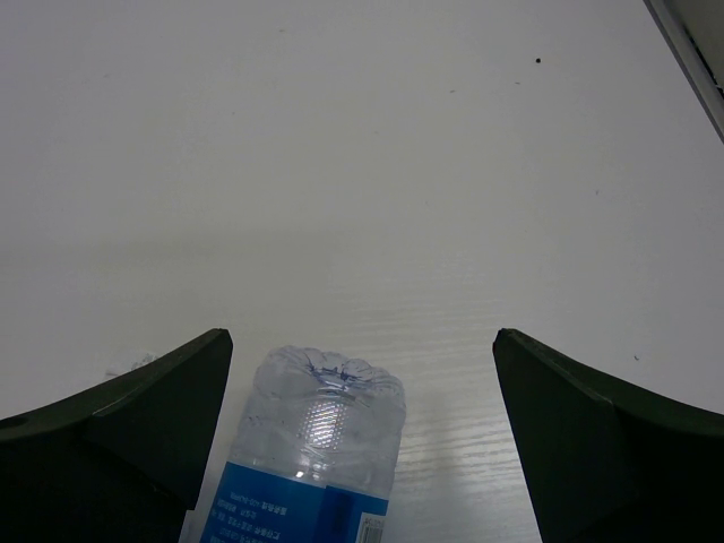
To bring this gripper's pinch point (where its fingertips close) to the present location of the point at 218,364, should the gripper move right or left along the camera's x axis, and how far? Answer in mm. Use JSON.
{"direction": "left", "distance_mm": 44}

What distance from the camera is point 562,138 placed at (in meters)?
0.280

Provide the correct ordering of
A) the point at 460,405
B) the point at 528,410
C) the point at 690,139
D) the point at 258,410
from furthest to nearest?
the point at 690,139 > the point at 460,405 > the point at 258,410 > the point at 528,410

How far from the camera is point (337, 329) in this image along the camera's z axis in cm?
22.4

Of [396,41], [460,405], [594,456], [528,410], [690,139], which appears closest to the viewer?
[594,456]

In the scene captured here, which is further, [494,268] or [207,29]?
[207,29]

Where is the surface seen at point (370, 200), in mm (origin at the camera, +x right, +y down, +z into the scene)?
(0, -44, 257)

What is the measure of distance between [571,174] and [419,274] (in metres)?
0.117

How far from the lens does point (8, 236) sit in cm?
24.5

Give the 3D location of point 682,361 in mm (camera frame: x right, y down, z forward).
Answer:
(155, 42, 218)

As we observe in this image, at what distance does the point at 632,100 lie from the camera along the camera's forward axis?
295 mm

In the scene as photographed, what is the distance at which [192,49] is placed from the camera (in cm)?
31.2

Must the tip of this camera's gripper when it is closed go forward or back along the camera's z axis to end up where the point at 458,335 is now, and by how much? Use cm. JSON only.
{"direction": "forward", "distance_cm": 7.4}

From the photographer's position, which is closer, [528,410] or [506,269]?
[528,410]

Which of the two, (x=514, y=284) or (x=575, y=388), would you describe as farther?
(x=514, y=284)

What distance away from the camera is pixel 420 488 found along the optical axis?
0.633ft

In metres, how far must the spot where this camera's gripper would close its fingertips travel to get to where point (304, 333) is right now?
0.080

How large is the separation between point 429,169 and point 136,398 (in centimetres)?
21.6

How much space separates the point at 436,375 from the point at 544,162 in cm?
15.0

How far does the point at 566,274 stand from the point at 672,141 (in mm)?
128

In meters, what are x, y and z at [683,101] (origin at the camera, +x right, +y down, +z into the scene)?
(0.210, -0.118, 0.295)

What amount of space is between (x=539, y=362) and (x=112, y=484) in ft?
0.320

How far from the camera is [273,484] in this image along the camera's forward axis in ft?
0.460

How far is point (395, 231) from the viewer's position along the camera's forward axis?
0.817 ft

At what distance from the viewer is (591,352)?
22.0 centimetres

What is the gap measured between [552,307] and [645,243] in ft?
0.232

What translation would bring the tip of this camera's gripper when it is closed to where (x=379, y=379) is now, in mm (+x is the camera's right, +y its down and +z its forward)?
(6, 19, 26)
